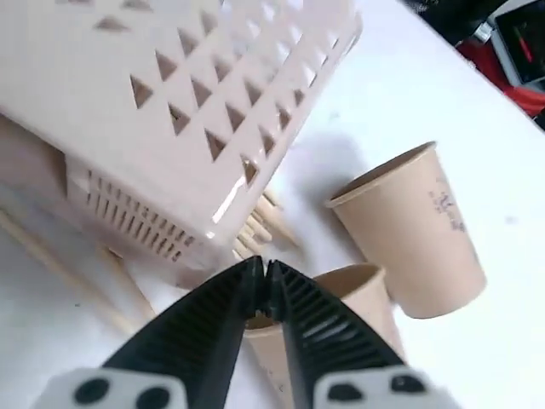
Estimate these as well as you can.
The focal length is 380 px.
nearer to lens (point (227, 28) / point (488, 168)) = point (227, 28)
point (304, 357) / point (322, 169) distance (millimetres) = 198
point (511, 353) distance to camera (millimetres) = 296
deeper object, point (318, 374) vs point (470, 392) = point (470, 392)
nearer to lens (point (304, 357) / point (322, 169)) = point (304, 357)
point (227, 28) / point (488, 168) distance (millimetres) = 308
